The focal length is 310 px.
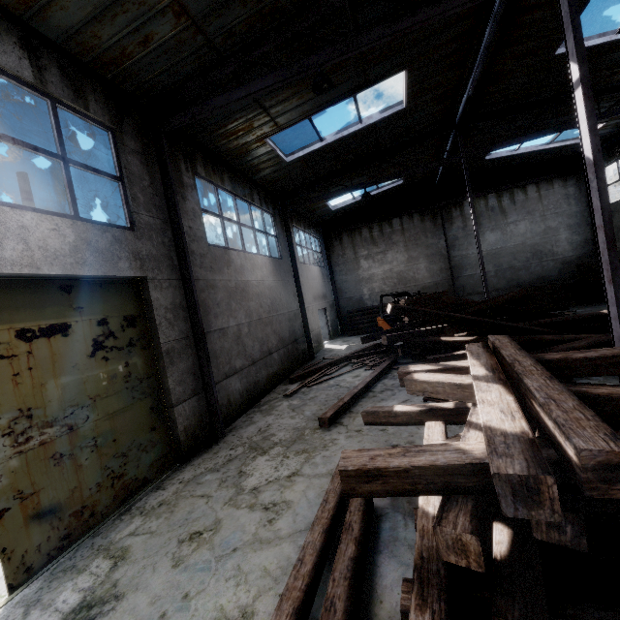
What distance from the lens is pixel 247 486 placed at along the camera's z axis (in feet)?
16.7

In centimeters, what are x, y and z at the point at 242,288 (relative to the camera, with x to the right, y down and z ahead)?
(-215, -70, 991)

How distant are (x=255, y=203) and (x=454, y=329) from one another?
8562 millimetres

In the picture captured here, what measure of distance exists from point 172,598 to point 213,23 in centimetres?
868

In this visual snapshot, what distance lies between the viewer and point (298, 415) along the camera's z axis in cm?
789

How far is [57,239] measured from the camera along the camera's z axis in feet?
15.5

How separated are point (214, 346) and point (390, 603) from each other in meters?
6.33

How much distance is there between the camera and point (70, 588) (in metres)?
3.66

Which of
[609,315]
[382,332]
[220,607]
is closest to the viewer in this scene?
[220,607]

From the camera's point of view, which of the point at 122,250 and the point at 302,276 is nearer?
the point at 122,250

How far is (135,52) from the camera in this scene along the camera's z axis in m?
5.83

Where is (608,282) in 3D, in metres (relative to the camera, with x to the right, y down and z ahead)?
(4.84, -0.45, 5.02)

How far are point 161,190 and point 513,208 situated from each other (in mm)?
20255

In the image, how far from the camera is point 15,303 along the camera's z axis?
425cm

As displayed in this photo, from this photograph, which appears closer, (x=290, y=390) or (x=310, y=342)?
(x=290, y=390)

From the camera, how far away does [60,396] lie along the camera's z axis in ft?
15.0

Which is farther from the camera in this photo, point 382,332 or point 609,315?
point 382,332

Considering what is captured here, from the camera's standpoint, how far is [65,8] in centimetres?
481

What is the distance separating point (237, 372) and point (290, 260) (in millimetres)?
7342

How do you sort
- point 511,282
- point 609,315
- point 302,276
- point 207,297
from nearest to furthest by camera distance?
point 609,315 → point 207,297 → point 302,276 → point 511,282

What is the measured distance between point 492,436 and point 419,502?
1.30m

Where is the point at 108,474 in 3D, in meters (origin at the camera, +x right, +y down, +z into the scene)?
(-3.29, 2.68, 5.05)

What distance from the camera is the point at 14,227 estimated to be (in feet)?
13.8
